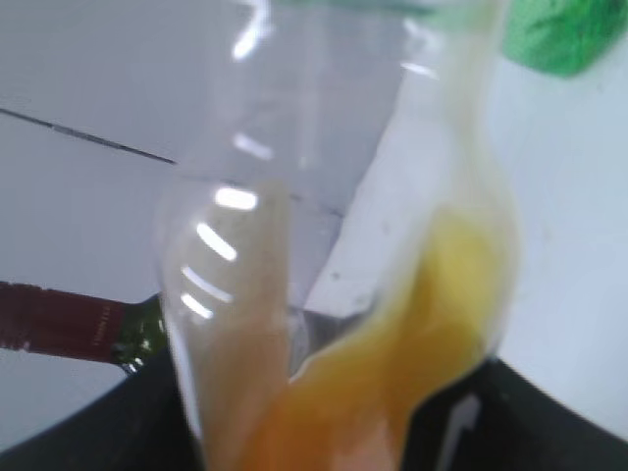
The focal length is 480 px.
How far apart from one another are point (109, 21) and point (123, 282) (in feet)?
0.613

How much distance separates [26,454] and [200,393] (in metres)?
0.038

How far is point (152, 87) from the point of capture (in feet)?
1.109

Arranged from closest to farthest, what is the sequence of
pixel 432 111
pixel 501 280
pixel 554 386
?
1. pixel 554 386
2. pixel 501 280
3. pixel 432 111

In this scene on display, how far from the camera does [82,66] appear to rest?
0.326 meters

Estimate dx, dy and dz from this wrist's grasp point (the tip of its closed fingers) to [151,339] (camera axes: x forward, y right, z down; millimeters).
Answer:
(108, -80, 23)

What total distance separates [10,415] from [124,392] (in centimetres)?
46.8

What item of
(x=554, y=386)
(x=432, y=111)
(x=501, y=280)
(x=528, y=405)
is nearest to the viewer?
(x=528, y=405)

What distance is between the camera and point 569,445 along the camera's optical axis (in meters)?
0.066

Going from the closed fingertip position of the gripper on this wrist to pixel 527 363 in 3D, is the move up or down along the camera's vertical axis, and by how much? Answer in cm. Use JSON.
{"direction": "down", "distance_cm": 3.4}

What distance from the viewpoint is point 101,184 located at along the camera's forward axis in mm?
345

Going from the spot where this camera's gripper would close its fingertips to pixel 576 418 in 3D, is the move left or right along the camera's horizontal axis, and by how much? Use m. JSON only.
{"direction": "right", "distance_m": 0.038}

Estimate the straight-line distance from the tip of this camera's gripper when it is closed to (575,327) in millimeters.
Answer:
146

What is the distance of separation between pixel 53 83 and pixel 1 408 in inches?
12.25

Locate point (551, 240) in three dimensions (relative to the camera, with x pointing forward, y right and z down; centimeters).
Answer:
(24.0, 11.6, 1.0)

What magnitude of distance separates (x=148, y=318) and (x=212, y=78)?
0.620 feet

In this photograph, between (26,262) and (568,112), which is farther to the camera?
(26,262)

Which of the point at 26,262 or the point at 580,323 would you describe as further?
the point at 26,262

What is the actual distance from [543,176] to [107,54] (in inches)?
11.20

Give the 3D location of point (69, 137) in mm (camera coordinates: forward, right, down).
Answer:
(331, -169, -57)

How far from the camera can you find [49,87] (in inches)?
12.79

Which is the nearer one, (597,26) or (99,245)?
(597,26)

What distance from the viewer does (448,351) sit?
0.100 m

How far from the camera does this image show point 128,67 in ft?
1.085

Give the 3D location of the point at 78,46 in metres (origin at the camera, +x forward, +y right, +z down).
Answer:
(0.324, -0.159, -0.116)

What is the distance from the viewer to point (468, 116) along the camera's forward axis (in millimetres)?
313

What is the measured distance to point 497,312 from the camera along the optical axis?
0.250 metres
